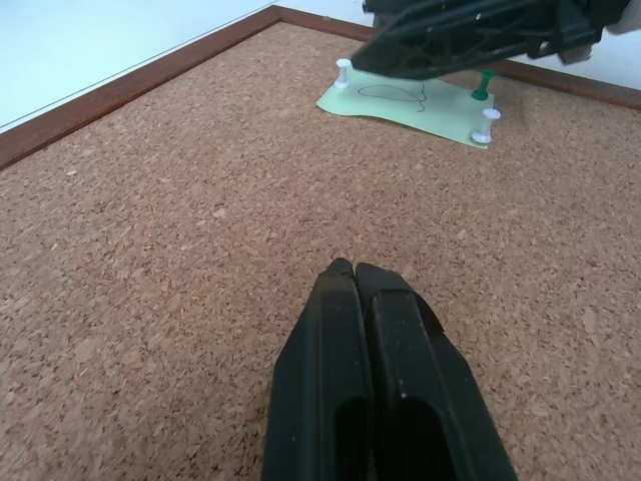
Need to know the nearer one: the point at 113,326 or the point at 565,16. The point at 113,326, by the look of it.
What's the depth of the point at 549,176 in this frame in cm? 14.6 cm or so.
In this image, which is closer: the point at 625,245 or the point at 504,96? The point at 625,245.
Give me the range from the camera to the point at 506,203. (in cm) It's 13.4 cm away.
What's the range from the camera to the point at 341,110 in cm? Around 17.0 cm.
